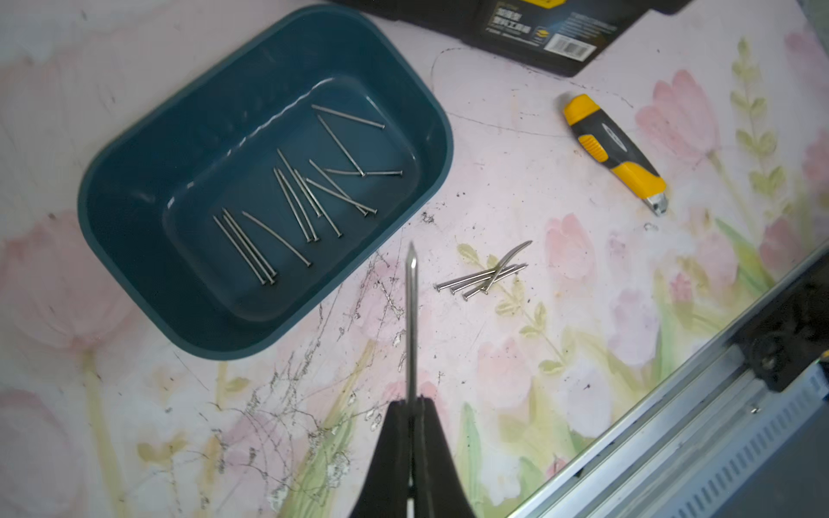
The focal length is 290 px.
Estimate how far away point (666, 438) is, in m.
0.304
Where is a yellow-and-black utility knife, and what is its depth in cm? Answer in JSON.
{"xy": [600, 135], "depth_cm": 29.8}
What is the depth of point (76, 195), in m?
0.243
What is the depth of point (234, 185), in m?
0.259
